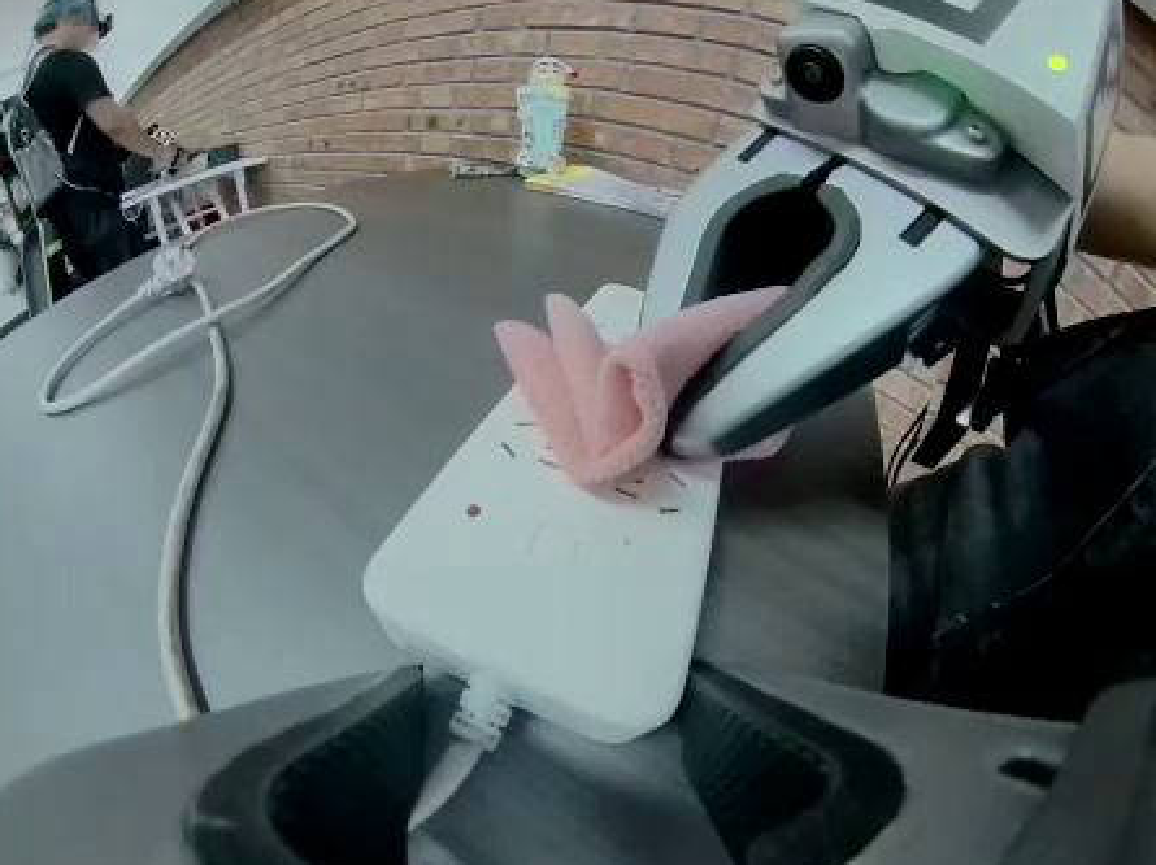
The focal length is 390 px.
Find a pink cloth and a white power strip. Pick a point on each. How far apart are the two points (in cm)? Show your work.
Pink cloth: pixel (642, 375), depth ~ 8.7 cm
White power strip: pixel (539, 588), depth ~ 9.6 cm
Difference across the image ~ 5.6 cm
Depth difference = 9.6 - 8.7 = 0.9 cm
Straight-line distance = sqrt(difference across the image**2 + depth difference**2) = sqrt(5.6**2 + 0.9**2) = 5.7 cm
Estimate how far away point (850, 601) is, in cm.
13.3
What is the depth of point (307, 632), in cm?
10.6
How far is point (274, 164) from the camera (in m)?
1.122
